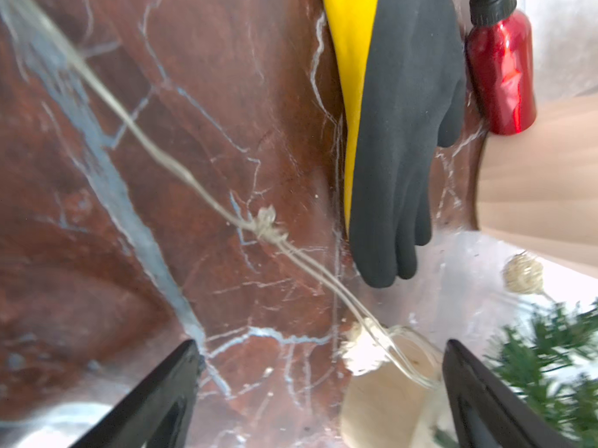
Between the red bottle at (500, 50) and the glove, which would max() with key set to pixel x return, the glove or the red bottle at (500, 50)? Format: JSON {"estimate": "the red bottle"}
From the camera's view, does putting your hand on the right side of the red bottle at (500, 50) and pushing move the red bottle at (500, 50) toward the glove? Format: JSON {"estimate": "yes"}
A rope from the camera is just long enough to reach the red bottle at (500, 50). Would it reach the glove too? Format: JSON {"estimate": "yes"}
